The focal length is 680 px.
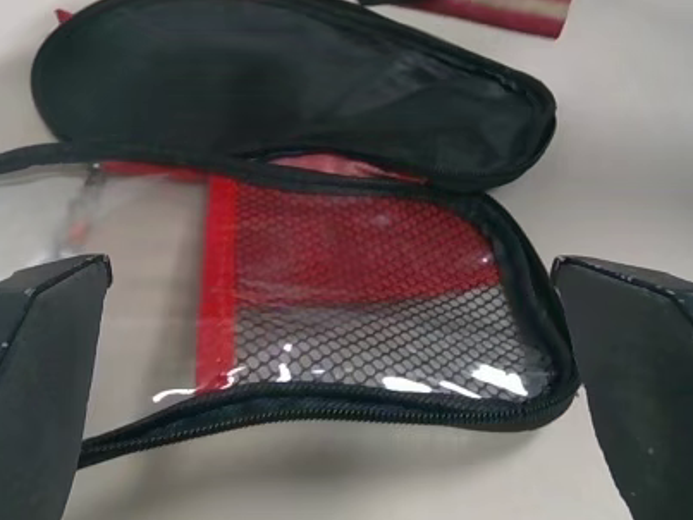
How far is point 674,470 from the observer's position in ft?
0.257

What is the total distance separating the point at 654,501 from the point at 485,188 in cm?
21.4

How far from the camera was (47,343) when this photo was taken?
75mm

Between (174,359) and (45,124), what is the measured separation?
19.2 centimetres

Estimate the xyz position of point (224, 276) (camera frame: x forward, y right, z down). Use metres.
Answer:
(0.242, -0.043, 0.006)

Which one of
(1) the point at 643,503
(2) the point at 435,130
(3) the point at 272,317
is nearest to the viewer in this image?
(1) the point at 643,503

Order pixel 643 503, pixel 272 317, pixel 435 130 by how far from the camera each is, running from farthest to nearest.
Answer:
pixel 435 130 → pixel 272 317 → pixel 643 503

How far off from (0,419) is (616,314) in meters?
0.074

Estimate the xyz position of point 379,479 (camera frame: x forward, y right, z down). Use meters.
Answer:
(0.206, 0.010, 0.065)

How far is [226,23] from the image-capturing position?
382 millimetres

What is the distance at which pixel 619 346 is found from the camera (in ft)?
0.295

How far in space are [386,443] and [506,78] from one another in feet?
0.674

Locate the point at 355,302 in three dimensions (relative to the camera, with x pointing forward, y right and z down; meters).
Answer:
(0.234, 0.003, 0.014)

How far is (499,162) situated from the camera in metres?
0.301

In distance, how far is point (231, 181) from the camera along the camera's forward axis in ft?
0.909

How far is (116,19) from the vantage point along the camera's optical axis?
382mm

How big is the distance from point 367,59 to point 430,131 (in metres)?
0.068

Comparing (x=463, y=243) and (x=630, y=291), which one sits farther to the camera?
(x=463, y=243)

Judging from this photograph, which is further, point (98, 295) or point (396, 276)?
point (396, 276)

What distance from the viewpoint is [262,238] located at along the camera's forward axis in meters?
0.255

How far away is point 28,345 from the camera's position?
0.229 feet

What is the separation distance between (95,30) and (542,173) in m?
0.260

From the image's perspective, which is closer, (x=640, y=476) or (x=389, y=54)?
(x=640, y=476)
